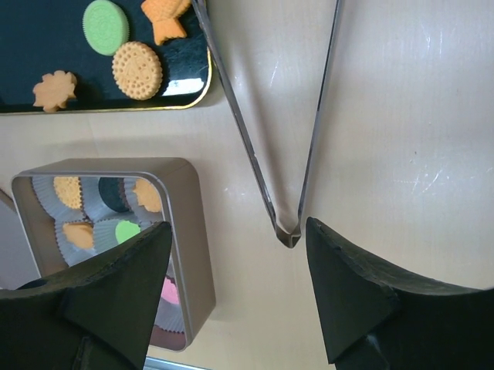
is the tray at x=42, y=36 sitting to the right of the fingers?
No
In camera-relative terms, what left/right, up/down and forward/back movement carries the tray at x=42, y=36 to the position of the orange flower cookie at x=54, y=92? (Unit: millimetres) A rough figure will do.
18mm right, then 58mm down, then 8mm back
